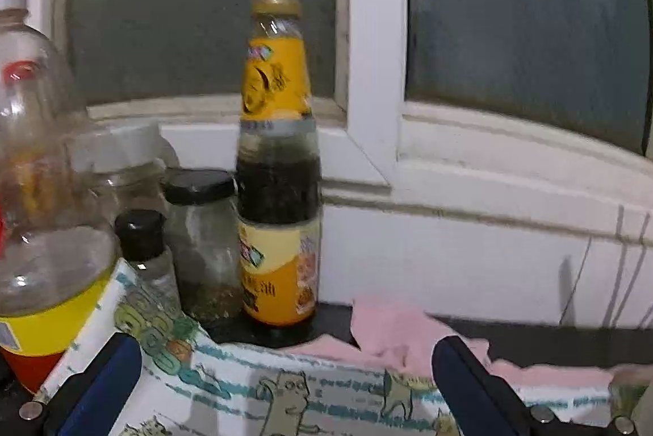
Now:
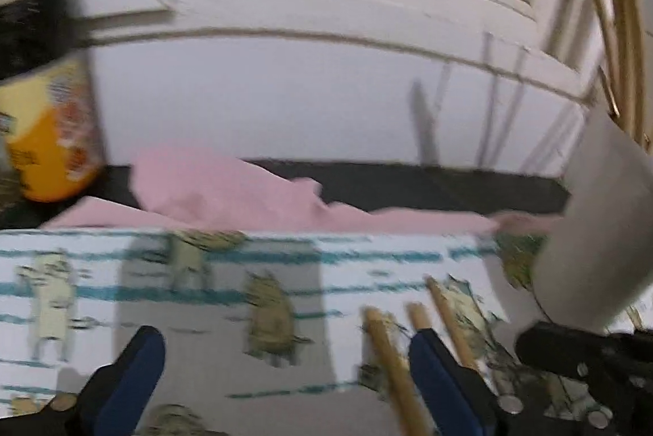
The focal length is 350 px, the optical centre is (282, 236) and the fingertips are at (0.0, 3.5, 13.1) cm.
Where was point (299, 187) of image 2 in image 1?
[476, 347]
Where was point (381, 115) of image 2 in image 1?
[536, 284]
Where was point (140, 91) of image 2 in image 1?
[358, 248]
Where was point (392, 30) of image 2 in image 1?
[551, 212]
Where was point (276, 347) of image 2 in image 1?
out of view
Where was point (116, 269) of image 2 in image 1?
[343, 394]
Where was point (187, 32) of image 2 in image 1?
[401, 206]
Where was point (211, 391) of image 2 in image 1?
out of view
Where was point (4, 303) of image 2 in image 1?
[239, 401]
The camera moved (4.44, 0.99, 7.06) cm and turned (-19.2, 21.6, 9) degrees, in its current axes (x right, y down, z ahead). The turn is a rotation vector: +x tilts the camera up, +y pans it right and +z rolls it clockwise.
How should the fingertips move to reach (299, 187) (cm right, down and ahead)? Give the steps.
Match in image 1: (476, 347)
Lens distortion: too large to triangulate
Depth ≈ 20.8 cm
Right of the camera = (x − centre x) × depth ÷ focal length = (299 − 282) × 20.8 ÷ 350 = 1.0 cm
Down from the camera = (y − centre y) × depth ÷ focal length = (187 − 236) × 20.8 ÷ 350 = -2.9 cm
From the fingertips = (right, down, depth) − fingertips = (1.0, -2.9, 20.8) − (0.0, 3.5, 13.1) = (1.0, -6.4, 7.7) cm
Would closing now pinch that exact spot? no
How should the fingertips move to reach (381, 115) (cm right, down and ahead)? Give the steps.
Match in image 1: (536, 284)
Lens distortion: too large to triangulate
Depth ≈ 24.9 cm
Right of the camera ≈ 7.6 cm
Down from the camera ≈ -9.2 cm
From the fingertips = (right, down, depth) − fingertips = (7.6, -9.2, 24.9) − (0.0, 3.5, 13.1) = (7.6, -12.7, 11.8) cm
Would closing now pinch that exact spot? no
